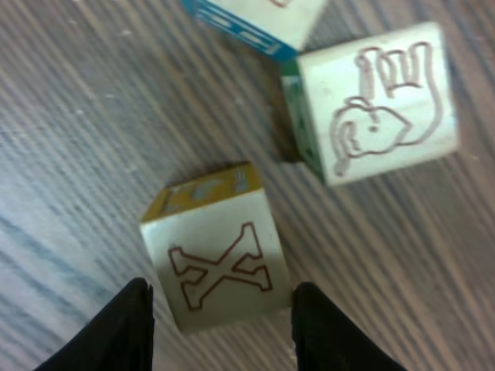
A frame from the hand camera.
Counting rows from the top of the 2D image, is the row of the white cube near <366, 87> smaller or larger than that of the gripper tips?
smaller

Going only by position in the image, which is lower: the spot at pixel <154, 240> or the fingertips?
the fingertips

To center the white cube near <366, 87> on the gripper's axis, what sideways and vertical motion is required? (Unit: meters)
0.028 meters right; 0.053 meters up

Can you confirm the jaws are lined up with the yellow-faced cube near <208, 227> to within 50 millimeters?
yep

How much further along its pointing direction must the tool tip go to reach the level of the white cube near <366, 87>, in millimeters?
6 millimeters

